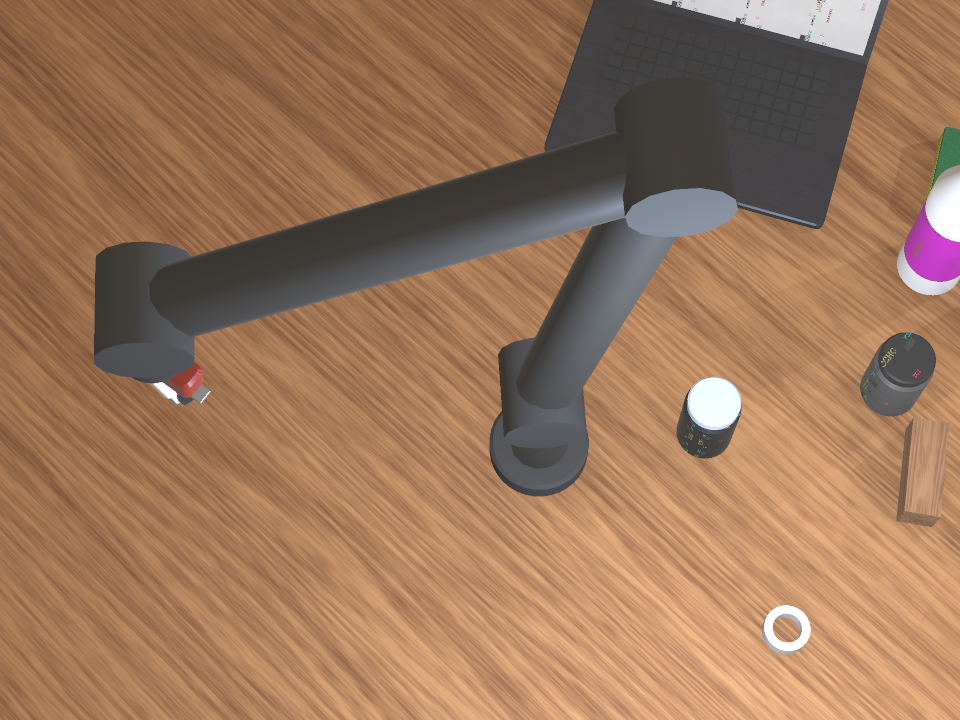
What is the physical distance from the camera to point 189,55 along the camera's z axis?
2181 mm

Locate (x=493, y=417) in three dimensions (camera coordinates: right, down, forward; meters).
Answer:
(0.015, 0.066, 2.009)

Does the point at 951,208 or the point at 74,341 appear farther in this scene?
the point at 74,341

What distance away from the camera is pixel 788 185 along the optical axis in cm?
209.4

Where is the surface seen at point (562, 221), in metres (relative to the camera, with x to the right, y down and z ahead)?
(0.063, -0.106, 1.345)

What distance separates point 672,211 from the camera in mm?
1311

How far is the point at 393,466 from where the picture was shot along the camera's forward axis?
6.527 feet

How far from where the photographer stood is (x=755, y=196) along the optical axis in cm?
209.0

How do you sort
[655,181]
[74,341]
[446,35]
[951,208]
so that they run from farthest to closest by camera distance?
[446,35]
[74,341]
[951,208]
[655,181]

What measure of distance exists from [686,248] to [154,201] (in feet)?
2.098

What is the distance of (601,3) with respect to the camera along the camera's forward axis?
7.171ft

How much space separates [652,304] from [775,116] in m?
0.287

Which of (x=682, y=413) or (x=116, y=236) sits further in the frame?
(x=116, y=236)

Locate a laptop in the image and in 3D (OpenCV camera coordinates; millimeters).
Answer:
(760, 73), at (343, -350, 2147)

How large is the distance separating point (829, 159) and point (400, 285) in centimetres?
53.6

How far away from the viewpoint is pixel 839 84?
214.1 centimetres

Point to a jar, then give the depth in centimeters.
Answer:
(709,417), 188.6 centimeters

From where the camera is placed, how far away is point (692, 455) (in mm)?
1983

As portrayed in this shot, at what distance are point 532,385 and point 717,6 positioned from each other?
26.44 inches
